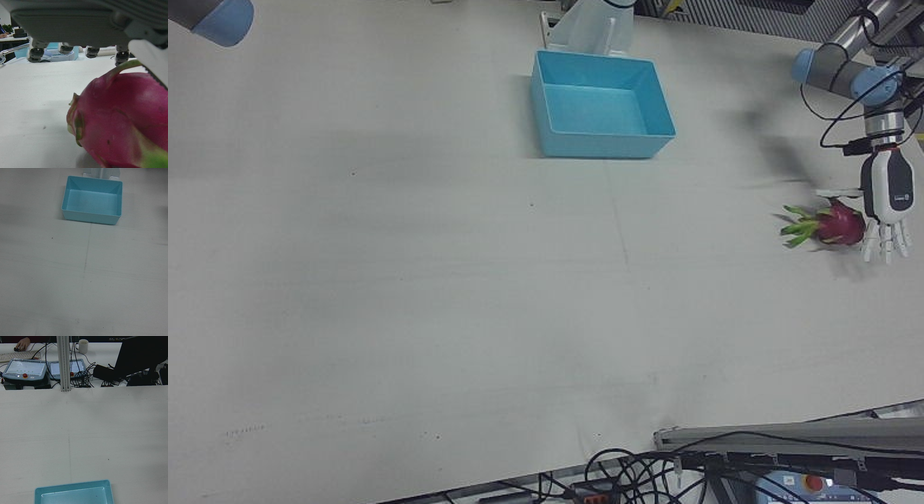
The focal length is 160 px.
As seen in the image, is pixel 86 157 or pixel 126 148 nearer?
pixel 126 148

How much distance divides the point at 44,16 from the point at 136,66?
88 mm

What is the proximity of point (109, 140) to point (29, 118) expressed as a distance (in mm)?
181

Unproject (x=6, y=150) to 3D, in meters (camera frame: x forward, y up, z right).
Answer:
(0.213, -0.090, -0.103)

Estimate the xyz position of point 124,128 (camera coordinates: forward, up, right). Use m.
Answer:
(0.134, -0.037, 0.033)

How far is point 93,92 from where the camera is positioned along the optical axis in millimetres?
157

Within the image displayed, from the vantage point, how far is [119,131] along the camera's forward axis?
0.136 metres

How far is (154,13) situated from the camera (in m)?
0.065

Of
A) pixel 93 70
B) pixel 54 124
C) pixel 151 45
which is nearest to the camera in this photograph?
pixel 151 45

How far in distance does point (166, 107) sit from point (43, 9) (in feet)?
0.379

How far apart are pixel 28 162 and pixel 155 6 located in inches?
8.07

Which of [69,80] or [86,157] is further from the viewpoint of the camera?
[69,80]

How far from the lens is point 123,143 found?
0.133 metres

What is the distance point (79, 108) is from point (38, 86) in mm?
271

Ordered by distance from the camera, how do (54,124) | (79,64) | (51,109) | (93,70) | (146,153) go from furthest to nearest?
(79,64), (93,70), (51,109), (54,124), (146,153)

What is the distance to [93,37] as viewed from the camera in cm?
9.3

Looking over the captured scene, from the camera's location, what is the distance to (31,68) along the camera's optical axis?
0.552 meters

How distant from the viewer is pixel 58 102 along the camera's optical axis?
32.4 cm

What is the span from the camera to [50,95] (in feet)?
1.174

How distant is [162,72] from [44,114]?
24.1 cm

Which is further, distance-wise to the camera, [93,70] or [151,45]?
[93,70]

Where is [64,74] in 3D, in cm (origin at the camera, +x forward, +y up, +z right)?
(47.3, 2.6, -5.8)

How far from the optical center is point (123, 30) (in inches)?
3.27
